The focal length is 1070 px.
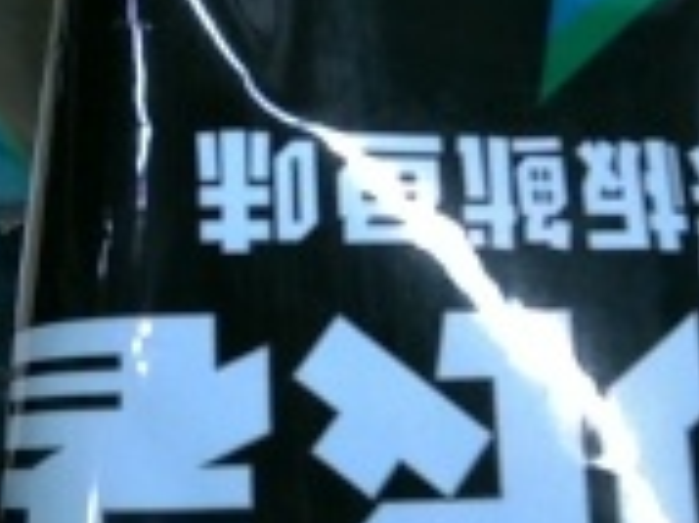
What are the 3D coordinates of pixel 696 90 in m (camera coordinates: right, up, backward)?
(0.022, 0.011, -0.072)

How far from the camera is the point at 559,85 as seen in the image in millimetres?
69

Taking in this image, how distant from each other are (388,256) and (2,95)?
1.48 inches

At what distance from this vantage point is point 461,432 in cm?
6.4

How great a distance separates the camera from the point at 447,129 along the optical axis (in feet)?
0.218

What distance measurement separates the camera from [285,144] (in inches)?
2.54

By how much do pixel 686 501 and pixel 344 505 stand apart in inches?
0.82

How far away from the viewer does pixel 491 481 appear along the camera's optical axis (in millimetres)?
64

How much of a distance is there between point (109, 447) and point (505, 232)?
27mm

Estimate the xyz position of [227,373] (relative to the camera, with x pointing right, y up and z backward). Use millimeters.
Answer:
(-7, -7, -63)

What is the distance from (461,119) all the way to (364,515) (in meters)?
0.025

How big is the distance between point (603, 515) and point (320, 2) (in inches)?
1.39

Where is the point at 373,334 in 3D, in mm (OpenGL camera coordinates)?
(1, -4, -64)

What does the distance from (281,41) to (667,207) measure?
0.026m

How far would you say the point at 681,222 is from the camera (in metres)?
0.069

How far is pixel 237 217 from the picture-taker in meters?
0.063

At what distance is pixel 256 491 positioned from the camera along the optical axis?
0.062 m

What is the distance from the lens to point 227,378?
63mm
